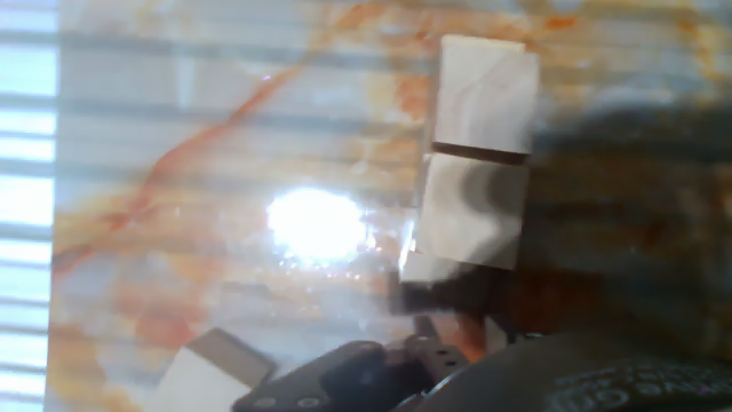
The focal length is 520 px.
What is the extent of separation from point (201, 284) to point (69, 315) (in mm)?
93

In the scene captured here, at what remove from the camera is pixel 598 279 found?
345mm

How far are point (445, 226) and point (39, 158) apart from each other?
11.32 inches

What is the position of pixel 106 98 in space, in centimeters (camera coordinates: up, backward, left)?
(7.5, -35.5, 18.2)

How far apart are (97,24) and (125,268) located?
16.8 cm

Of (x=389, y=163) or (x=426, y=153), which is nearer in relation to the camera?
(x=426, y=153)

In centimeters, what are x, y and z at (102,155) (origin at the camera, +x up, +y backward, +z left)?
(3.6, -35.4, 18.5)

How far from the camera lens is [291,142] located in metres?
0.351

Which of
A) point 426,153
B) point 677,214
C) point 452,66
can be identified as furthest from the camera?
point 677,214

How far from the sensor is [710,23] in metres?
0.347

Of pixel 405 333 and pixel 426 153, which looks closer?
pixel 426 153

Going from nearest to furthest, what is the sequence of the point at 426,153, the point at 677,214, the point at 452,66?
the point at 452,66 → the point at 426,153 → the point at 677,214

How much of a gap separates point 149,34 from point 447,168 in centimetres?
23.8

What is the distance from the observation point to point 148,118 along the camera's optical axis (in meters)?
0.354

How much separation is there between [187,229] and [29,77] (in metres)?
0.152

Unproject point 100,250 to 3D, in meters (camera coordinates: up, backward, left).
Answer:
(-0.028, -0.354, 0.186)

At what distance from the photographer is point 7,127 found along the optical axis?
0.357m

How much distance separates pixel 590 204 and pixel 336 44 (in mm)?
202

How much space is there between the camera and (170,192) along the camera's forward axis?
35.3cm

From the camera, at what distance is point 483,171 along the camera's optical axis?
0.251m

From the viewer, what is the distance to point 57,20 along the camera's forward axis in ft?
1.171

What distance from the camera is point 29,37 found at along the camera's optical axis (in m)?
0.357

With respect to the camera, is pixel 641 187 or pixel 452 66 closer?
pixel 452 66
